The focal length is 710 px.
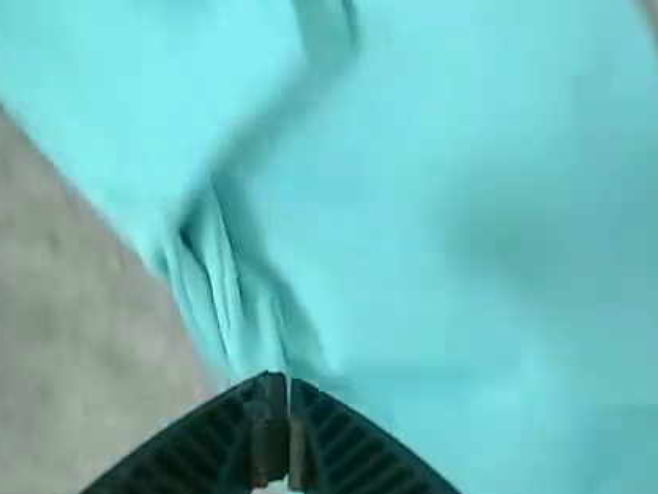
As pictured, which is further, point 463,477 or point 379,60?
point 463,477

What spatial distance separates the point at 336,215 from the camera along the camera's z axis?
16.8 centimetres

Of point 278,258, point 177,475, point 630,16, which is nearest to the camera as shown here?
point 177,475

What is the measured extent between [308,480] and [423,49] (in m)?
0.094

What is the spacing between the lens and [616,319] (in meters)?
0.185

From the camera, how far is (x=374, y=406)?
0.192 metres

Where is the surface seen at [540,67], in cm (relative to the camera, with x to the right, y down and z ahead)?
(4.6, -3.9, 15.6)

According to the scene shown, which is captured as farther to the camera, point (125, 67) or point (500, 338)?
point (500, 338)

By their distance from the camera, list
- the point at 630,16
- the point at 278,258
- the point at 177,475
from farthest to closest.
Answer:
1. the point at 278,258
2. the point at 630,16
3. the point at 177,475

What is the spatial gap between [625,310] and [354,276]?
7.2cm

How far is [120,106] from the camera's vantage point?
0.543 ft

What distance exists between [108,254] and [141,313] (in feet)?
0.062

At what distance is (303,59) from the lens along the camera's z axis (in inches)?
6.12

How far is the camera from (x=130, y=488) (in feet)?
0.316

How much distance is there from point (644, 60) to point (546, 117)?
2.3 cm

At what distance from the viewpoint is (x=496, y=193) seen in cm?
17.0

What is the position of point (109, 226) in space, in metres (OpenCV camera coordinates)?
(-0.055, -0.005, 0.181)

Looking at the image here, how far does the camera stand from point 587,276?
18.0 centimetres

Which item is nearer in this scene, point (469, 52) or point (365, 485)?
point (365, 485)

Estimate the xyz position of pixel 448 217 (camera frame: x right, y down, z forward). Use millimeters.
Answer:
(29, -7, 172)

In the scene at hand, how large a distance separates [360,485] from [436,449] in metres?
0.109

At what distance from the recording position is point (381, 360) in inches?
7.17
